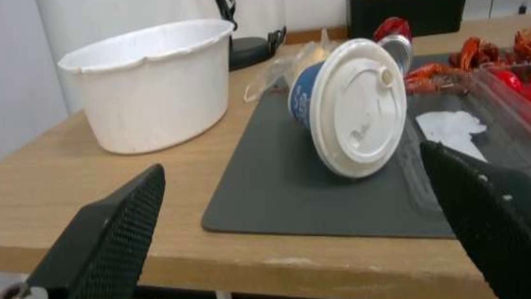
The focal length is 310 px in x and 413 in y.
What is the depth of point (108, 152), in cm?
40.9
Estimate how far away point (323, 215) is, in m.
0.25
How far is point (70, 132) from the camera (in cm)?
49.1
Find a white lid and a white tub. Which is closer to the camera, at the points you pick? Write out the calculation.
White lid: pixel (359, 100), depth: about 25.4 cm
White tub: pixel (154, 84), depth: about 35.1 cm
Depths: 25.4 < 35.1
Answer: white lid
